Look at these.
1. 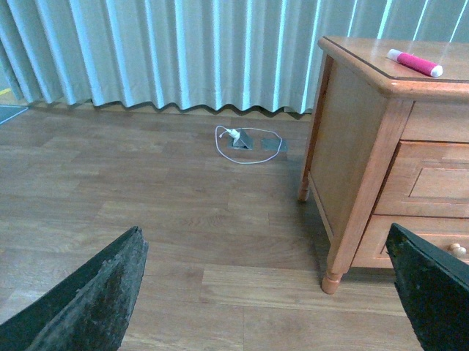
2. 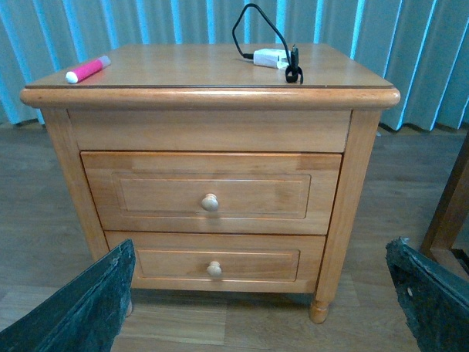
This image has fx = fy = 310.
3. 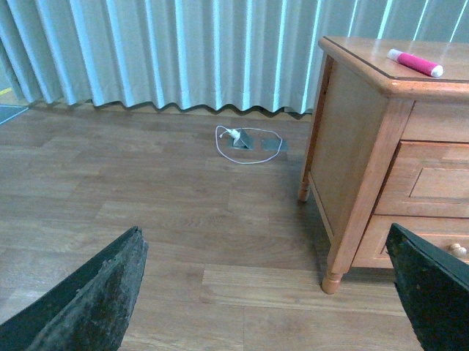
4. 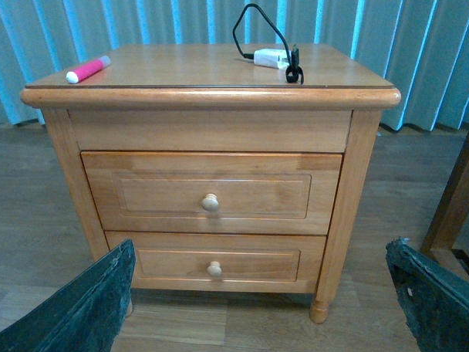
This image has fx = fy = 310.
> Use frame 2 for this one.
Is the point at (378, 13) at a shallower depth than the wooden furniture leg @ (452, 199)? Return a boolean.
False
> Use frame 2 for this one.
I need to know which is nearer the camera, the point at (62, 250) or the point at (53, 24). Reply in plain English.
The point at (62, 250) is the nearer one.
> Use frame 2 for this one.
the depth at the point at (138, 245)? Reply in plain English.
Approximately 20.9 inches.
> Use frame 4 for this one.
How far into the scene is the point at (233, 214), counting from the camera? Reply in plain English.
The depth is 19.1 inches.
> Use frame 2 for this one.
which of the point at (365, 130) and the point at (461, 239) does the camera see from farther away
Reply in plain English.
The point at (461, 239) is farther.
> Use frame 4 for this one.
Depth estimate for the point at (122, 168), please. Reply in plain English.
About 17.6 inches.
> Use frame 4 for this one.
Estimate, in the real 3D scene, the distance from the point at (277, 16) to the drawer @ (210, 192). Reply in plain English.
Looks like 42.3 inches.
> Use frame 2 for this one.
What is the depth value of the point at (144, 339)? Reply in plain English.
About 24.1 inches from the camera.
